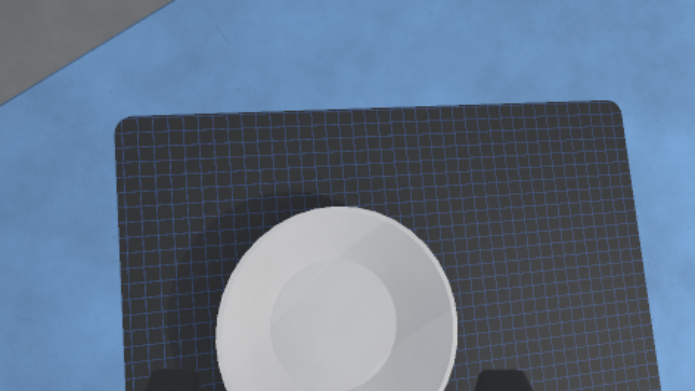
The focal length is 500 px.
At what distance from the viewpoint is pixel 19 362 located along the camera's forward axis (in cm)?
26.5

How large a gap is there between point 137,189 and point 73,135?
4.9cm

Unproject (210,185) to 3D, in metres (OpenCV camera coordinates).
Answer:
(-0.085, -0.006, 0.299)

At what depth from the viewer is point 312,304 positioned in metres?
0.305

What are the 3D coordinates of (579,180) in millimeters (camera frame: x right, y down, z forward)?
(164, -11, 365)

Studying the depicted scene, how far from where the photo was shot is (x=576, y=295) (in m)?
0.356

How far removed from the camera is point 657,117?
387mm

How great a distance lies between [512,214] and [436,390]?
0.422ft

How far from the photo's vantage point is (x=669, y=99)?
0.391 m

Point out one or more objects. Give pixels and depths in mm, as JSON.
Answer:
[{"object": "plate", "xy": [337, 332], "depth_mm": 307}]

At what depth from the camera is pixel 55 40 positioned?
43.14 inches

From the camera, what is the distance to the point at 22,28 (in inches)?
42.52

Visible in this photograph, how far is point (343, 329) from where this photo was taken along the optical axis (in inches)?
12.14

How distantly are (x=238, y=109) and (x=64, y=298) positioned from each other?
0.150 meters

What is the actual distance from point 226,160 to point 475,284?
0.183 meters
